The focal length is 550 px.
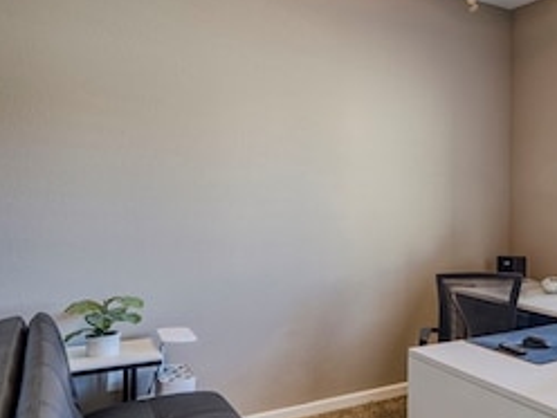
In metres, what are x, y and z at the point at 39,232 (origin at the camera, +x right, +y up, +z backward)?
(-1.02, -0.10, -2.84)

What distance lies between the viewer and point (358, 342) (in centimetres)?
341

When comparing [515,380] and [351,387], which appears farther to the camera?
[351,387]

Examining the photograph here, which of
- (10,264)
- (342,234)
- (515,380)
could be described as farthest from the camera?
(342,234)

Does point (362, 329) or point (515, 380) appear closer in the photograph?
point (515, 380)

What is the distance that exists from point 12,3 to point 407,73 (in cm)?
213

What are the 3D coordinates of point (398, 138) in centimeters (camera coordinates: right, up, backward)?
(82, 47, -350)

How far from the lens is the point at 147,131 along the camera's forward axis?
2.99 m

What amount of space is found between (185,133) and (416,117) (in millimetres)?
1485

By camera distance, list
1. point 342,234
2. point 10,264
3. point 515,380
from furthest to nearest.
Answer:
point 342,234 > point 10,264 > point 515,380

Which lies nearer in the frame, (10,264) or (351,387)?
(10,264)

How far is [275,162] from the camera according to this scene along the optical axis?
3208 millimetres

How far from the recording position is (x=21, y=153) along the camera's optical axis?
281cm

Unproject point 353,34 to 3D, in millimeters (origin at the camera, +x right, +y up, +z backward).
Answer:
(501, 1085, -3361)

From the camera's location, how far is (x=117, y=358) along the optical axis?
8.68ft

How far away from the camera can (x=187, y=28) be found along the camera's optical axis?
119 inches

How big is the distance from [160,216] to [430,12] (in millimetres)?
2180

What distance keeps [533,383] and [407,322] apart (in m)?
2.01

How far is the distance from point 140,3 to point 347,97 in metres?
1.21

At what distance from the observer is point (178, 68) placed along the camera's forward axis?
3.02 m

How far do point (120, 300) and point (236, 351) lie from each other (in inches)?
29.7

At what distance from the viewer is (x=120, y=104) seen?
2.95m

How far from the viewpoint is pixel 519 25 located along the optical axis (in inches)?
146
